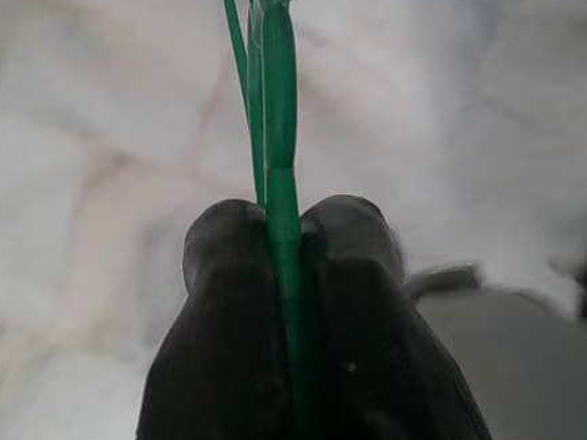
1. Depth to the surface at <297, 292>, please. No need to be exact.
Roughly 77 mm.
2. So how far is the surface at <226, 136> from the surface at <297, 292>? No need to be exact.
Roughly 600 mm.
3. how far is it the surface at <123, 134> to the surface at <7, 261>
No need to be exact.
Roughly 240 mm.
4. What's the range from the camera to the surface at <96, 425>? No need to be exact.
Roughly 660 mm.
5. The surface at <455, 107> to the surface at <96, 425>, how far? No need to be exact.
Roughly 586 mm.
